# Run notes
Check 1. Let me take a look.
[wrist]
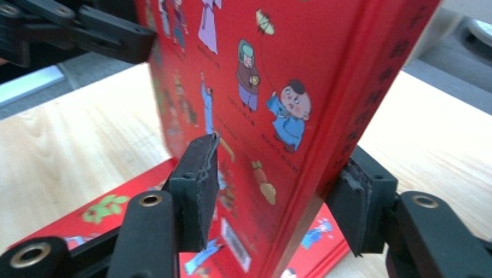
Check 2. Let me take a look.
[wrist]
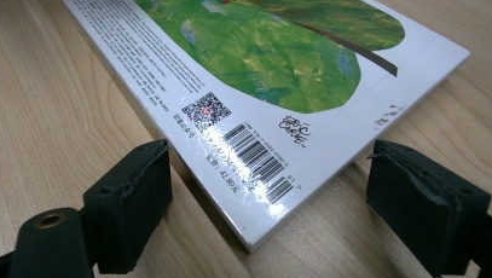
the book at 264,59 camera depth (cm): 10.6
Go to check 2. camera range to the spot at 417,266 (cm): 9.0
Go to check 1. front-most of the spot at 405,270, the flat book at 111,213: spot at 405,270
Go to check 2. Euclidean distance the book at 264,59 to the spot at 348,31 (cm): 4.3
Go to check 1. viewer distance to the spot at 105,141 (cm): 31.4
